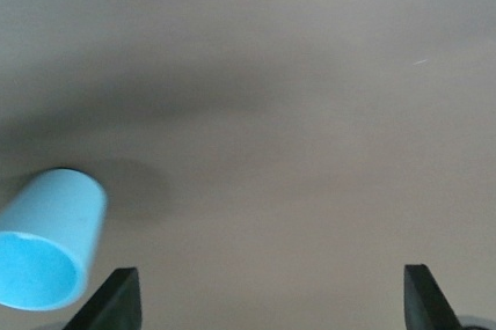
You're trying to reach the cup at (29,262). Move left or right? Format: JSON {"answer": "left"}
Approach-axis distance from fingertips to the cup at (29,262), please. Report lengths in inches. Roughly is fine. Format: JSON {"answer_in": 5}
